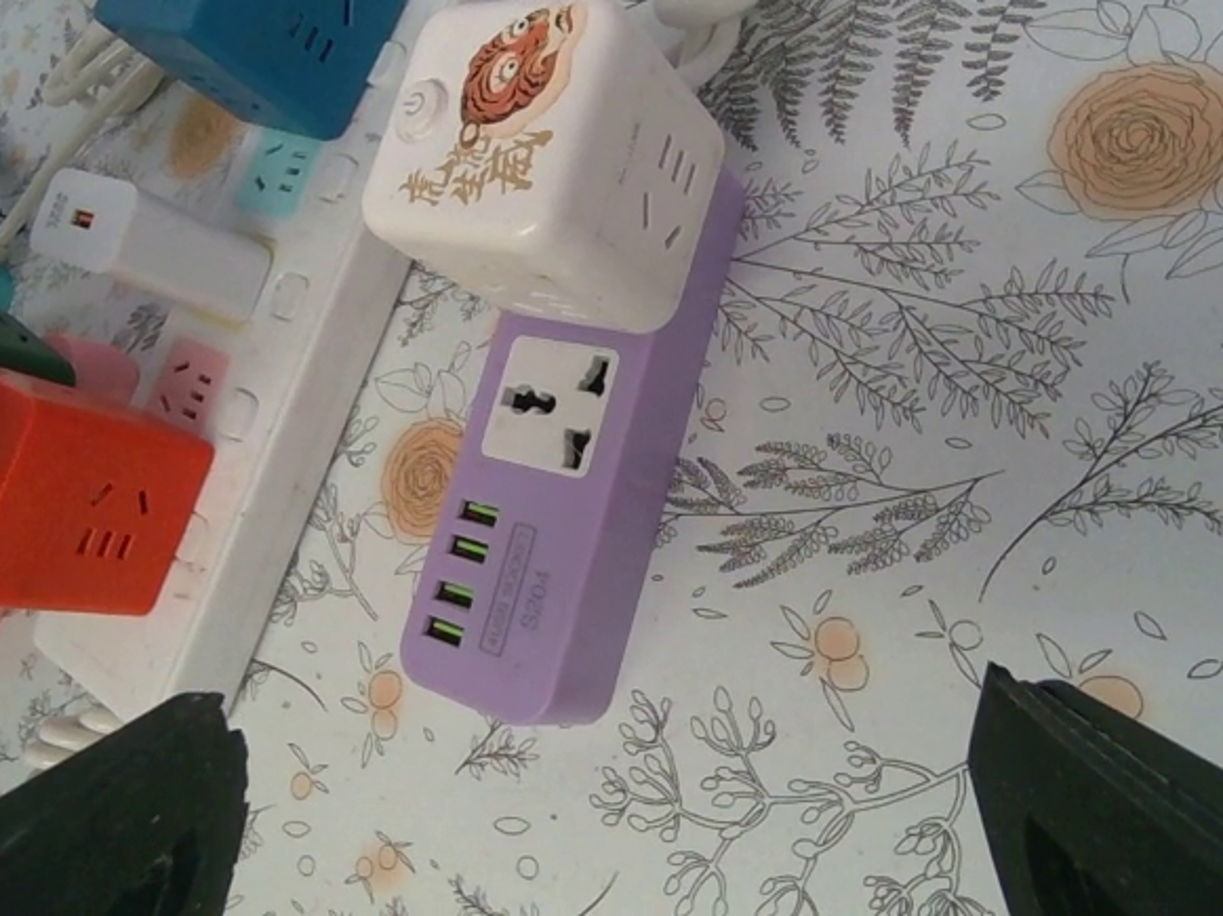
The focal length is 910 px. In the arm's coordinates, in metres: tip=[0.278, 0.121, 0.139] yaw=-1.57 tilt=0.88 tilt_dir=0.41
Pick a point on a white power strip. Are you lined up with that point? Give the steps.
White power strip: pixel (161, 653)
Going straight down, the gripper lands at: (884, 739)
Error right in the image ≈ -0.213 m
Error up in the image ≈ 0.024 m
Image right, in the arm's axes = (cos(yaw), sin(yaw)) = (cos(-1.57), sin(-1.57)) = (0.001, -1.000)
Image up, in the arm's axes = (-sin(yaw), cos(yaw)) = (1.000, 0.001)
Move = error right * image right + error up * image up = -0.213 * (0.001, -1.000) + 0.024 * (1.000, 0.001) = (0.024, 0.213) m
Target = tip + move = (0.278, 0.121) + (0.024, 0.213) = (0.302, 0.334) m
Distance to move = sqrt(0.024^2 + 0.213^2) = 0.214 m
Lined up (within 0.02 m)? 0.214 >= 0.02, so no
